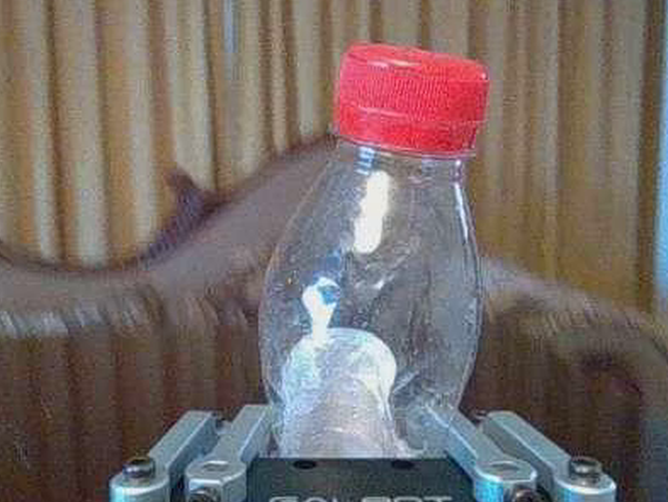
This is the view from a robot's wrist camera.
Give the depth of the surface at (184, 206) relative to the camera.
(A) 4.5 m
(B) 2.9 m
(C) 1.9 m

(C)

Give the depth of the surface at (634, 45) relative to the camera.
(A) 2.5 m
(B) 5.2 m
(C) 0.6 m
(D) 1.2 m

(A)

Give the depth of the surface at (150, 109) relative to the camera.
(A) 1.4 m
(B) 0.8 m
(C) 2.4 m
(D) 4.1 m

(C)

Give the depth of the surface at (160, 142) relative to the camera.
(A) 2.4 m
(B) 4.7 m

(A)

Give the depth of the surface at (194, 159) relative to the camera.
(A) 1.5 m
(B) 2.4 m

(B)

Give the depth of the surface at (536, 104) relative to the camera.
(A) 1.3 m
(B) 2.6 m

(B)

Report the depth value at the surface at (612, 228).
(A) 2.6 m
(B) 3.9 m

(A)

